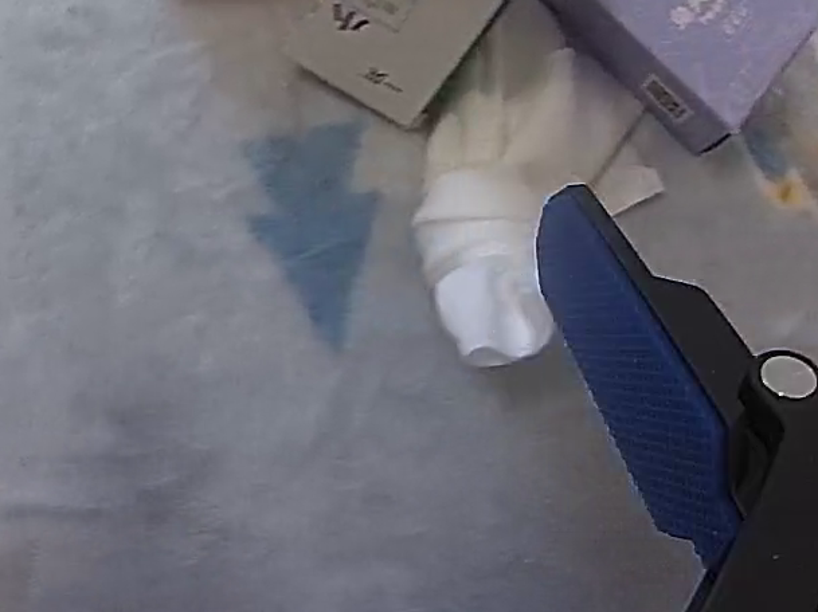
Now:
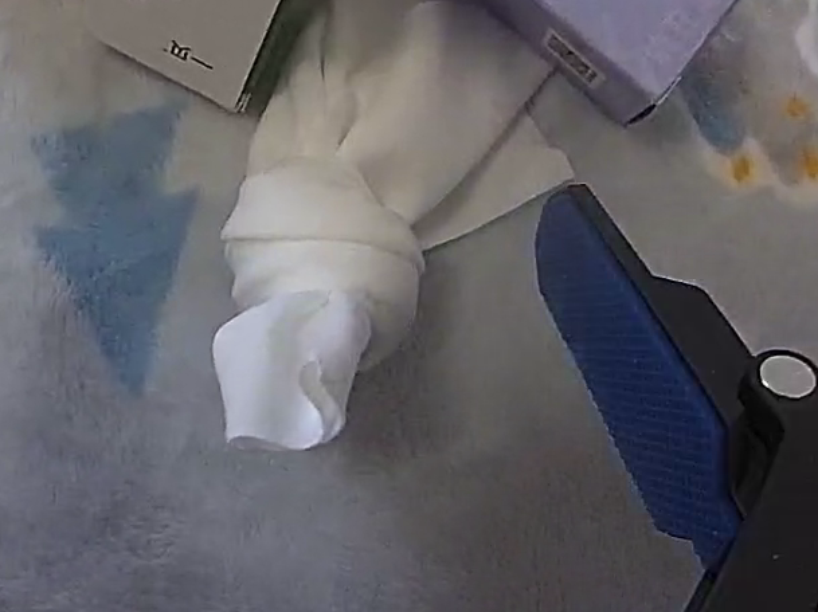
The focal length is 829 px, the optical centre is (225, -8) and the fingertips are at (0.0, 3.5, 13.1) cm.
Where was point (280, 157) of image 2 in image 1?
[455, 163]
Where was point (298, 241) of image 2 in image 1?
[485, 221]
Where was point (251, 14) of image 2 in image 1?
[447, 50]
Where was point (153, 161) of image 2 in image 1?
[343, 166]
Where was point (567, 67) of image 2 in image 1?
[658, 106]
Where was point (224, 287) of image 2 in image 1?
[412, 265]
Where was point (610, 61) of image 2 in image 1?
[700, 100]
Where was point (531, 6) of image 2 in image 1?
[639, 56]
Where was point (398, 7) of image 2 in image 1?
[538, 51]
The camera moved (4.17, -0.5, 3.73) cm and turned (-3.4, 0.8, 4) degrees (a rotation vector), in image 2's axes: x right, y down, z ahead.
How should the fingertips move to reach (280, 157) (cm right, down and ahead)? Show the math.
Same point in image 1: (455, 163)
Lens distortion: small
Without the rotation = (455, 163) rotated by (3.4, -0.8, -4) degrees = (450, 96)
Disparity in x = 450 - 280 = 170 px
Pixels from centre = 450 - 225 = 225 px
Depth = (focal length · move right - pixels from centre · move ahead) / disparity = (829 · 4.17 - 225 · 3.73) / 170 = (3456.93 - 839.25) / 170 = 2617.68 / 170 = 15.4 cm
Right of the camera = (x - centre x) · depth / focal length = (280 - 225) · 15.4 / 829 = 1.0 cm
Down from the camera = (y - centre y) · depth / focal length = (157 - (-8)) · 15.4 / 829 = 3.1 cm
From the fingertips = (right, down, depth) - fingertips = (1.0, 3.1, 15.4) - (0.0, 3.5, 13.1) = (1.0, -0.4, 2.3) cm
Would closing now pinch that exact spot? no
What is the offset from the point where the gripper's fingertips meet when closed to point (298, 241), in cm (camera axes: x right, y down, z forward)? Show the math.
Same point in image 1: (485, 221)
Lens distortion: too large to triangulate
Depth ≈ 12.2 cm
Right of the camera = (x - centre x) · depth / focal length = (298 - 225) · 12.2 / 829 = 1.1 cm
Down from the camera = (y - centre y) · depth / focal length = (241 - (-8)) · 12.2 / 829 = 3.7 cm
From the fingertips = (right, down, depth) - fingertips = (1.1, 3.7, 12.2) - (0.0, 3.5, 13.1) = (1.1, 0.2, -0.9) cm
Would closing now pinch that exact spot? yes
